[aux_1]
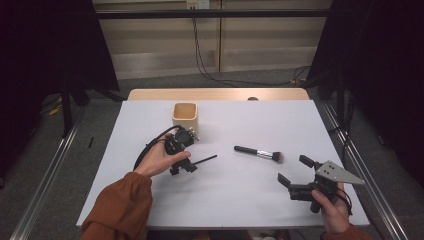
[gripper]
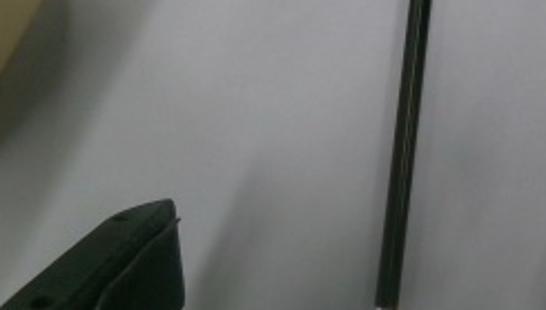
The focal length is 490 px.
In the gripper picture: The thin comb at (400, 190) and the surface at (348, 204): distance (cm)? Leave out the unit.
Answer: 1.4
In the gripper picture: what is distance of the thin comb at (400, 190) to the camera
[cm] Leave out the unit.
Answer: 12.3
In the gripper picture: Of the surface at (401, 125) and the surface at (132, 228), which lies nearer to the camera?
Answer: surface at (132, 228)
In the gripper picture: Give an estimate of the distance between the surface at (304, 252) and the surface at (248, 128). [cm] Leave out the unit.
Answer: 3.6
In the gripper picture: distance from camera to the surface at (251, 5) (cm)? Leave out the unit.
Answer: 13.4
